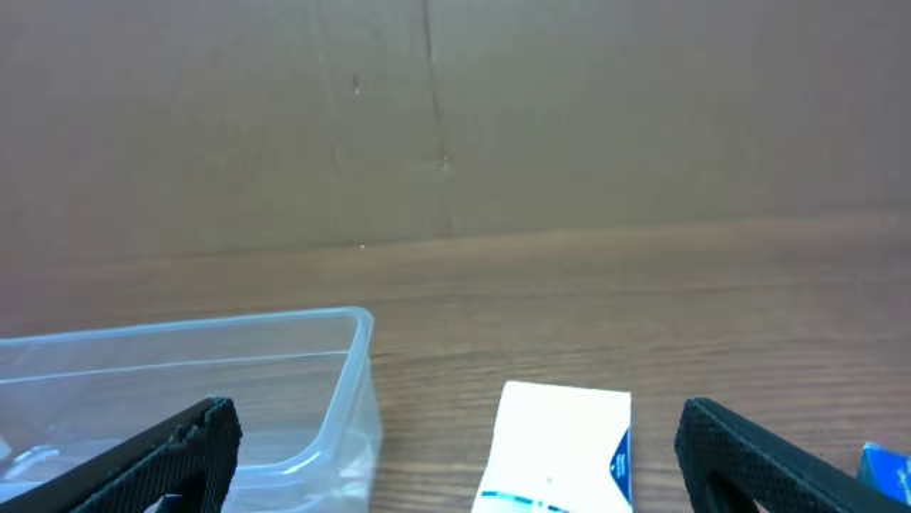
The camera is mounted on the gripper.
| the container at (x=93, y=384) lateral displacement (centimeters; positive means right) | -30.3 |
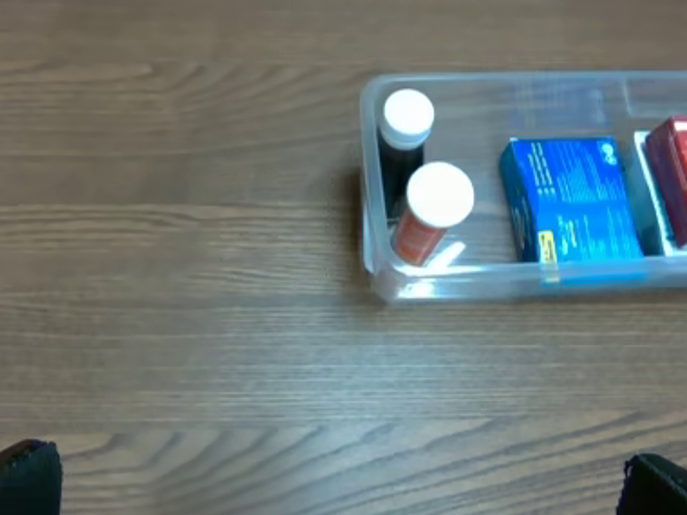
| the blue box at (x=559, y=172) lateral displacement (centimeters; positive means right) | 15.9 |
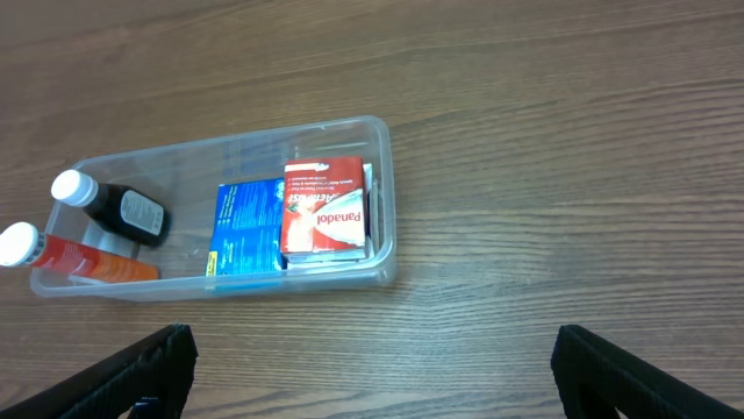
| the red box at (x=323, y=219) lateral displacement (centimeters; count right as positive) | -3.9 |
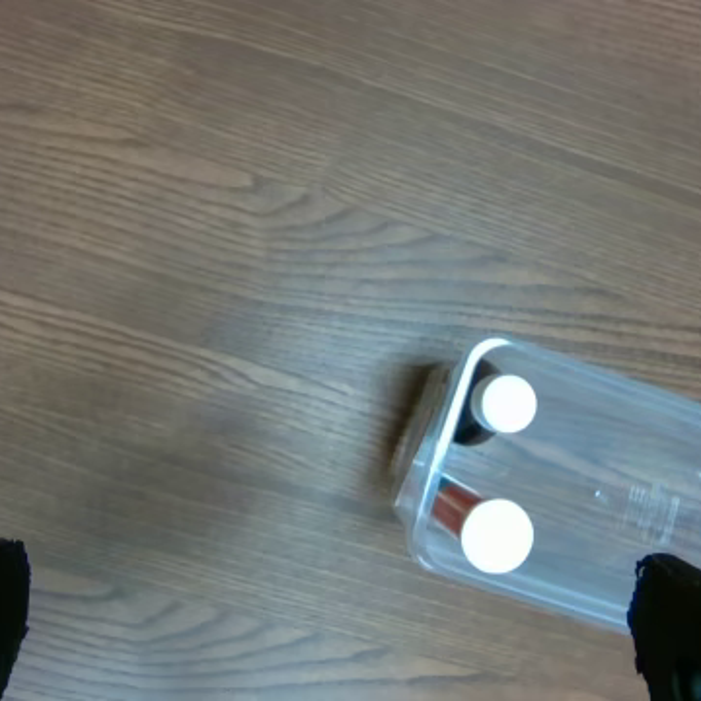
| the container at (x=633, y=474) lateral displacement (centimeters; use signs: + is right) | 21.9 |
